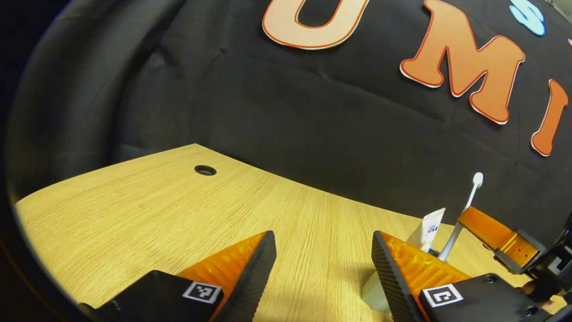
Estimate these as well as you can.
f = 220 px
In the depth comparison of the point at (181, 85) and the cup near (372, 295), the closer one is the cup near (372, 295).
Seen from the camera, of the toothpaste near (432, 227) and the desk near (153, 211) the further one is the desk.
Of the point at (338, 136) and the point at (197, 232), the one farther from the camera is the point at (338, 136).
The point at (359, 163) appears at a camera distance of 0.552 m.
